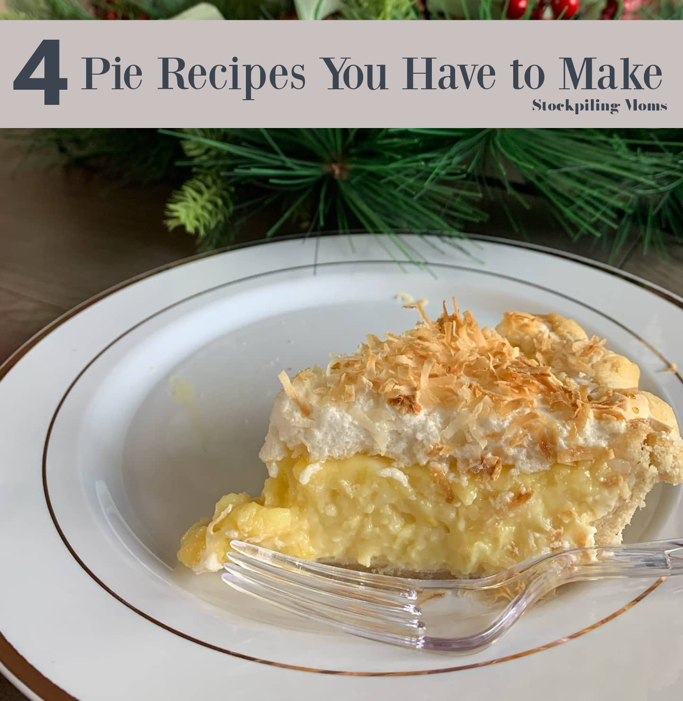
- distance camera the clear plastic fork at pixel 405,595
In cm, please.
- 22.2 cm or so.
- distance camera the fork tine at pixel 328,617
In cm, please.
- 21.6 cm or so.
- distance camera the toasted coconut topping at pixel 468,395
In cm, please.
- 23.0 cm or so.
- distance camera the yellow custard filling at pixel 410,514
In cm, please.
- 23.8 cm or so.
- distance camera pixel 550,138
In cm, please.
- 33.3 cm or so.
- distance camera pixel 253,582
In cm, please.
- 22.2 cm or so.
